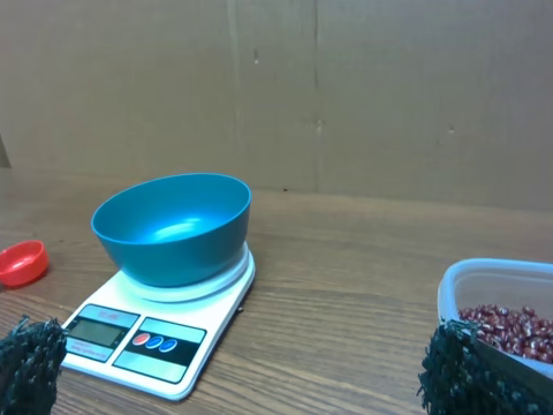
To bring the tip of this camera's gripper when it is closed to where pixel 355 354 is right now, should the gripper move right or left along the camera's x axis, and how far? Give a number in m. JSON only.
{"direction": "right", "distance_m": 0.075}

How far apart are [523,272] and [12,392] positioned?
0.35m

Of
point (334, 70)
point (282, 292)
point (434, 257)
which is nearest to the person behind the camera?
point (282, 292)

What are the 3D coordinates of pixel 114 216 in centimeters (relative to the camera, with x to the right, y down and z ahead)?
(-18.4, 1.0, 41.1)

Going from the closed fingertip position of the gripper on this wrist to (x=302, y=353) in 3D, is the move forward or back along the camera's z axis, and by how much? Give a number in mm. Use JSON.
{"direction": "forward", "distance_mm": 240}

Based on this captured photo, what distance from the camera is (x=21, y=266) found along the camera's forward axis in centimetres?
43.3

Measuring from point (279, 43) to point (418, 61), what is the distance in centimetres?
20.4

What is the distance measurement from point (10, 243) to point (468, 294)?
61.7 centimetres

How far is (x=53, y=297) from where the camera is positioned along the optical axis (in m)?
0.42

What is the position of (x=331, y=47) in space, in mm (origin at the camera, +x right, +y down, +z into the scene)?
(80, -235, 555)

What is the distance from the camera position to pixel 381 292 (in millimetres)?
405

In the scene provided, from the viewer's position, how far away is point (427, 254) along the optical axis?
0.47 metres

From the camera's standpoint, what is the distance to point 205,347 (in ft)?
1.05

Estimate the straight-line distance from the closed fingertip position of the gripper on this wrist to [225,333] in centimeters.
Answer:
28.3

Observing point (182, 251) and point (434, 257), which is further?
point (434, 257)

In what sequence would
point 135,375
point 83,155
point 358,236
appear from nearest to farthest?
point 135,375
point 358,236
point 83,155

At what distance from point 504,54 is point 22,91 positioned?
92.2cm

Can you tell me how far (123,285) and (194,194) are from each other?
13.7 centimetres

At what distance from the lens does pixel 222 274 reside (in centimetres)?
37.9

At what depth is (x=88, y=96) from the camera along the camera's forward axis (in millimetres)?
741

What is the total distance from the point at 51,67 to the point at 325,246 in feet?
2.24

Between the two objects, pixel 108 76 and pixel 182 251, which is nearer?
pixel 182 251

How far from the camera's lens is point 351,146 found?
60.7 cm

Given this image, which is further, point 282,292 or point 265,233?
point 265,233

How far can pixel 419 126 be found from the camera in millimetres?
562

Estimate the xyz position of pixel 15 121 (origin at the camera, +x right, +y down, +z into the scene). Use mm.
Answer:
(-628, -207, 850)

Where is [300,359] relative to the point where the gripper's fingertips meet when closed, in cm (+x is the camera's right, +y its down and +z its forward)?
(2.7, 9.8, 23.4)
